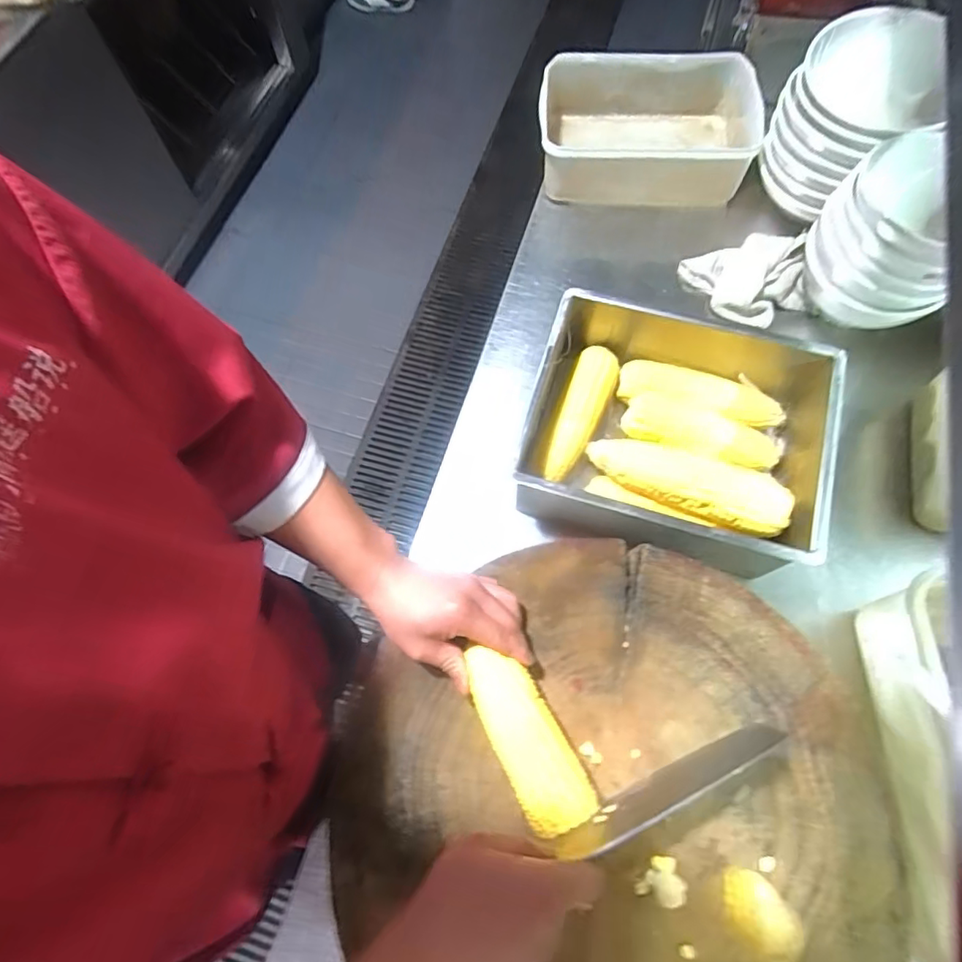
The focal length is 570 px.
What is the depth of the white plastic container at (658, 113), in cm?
84.4
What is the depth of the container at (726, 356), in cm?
62.9
